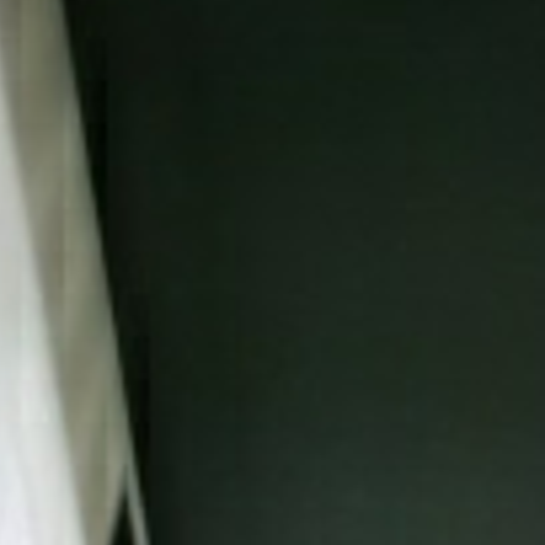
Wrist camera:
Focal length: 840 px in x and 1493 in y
- What's the camera's distance to the spot at pixel (195,269)? Measure in centimeters.
= 14.3
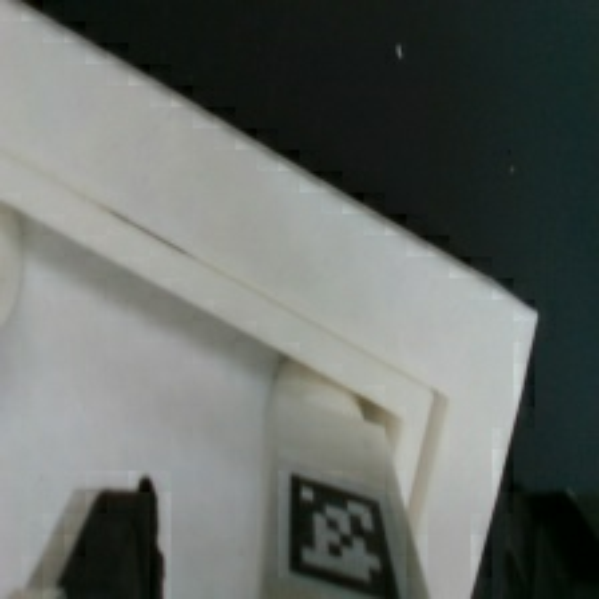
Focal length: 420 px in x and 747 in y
- What's the camera's distance to the spot at pixel (180,247)? Measure in centimeters.
= 11.2
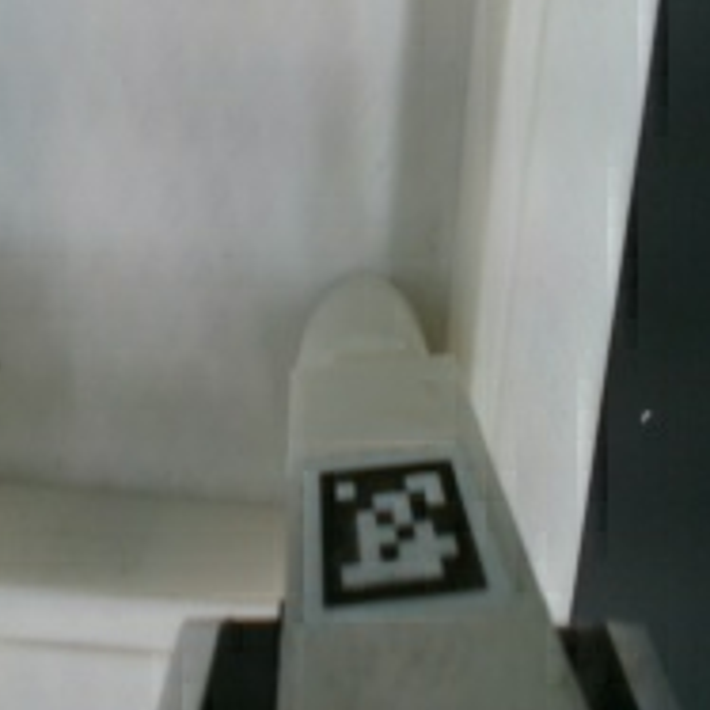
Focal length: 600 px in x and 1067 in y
- What's the camera's distance to the spot at pixel (677,28)? Measure in centimeters.
= 14.2
